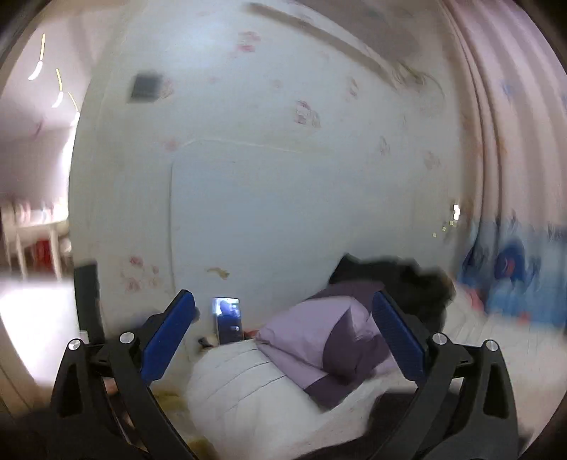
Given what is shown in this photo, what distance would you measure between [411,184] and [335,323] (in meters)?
1.102

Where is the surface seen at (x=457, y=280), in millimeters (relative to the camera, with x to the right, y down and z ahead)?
(972, 277, 899)

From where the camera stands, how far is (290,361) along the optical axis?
0.455 m

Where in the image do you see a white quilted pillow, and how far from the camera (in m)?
(248, 389), 0.386 m

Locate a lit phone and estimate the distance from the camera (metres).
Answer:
(229, 318), 0.585 metres

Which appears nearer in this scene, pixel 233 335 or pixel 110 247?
pixel 110 247

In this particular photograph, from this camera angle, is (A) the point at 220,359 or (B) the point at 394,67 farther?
(B) the point at 394,67

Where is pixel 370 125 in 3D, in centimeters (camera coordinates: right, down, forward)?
(42.6, -50.5, 89.9)

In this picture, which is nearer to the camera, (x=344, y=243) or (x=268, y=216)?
(x=268, y=216)

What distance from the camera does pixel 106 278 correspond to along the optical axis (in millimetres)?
446

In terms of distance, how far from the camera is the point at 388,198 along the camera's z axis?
1034 mm

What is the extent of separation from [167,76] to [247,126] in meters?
0.296

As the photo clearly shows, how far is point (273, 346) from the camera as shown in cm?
49.7

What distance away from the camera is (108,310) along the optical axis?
45.2 cm

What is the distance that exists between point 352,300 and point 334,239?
32.9 centimetres

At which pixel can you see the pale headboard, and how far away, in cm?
(284, 219), 70.4 cm

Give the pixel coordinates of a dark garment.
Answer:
(400, 410)

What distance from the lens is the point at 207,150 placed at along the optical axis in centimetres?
54.3

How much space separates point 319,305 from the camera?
0.569m

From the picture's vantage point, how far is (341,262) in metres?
0.872

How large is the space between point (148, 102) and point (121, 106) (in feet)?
0.268
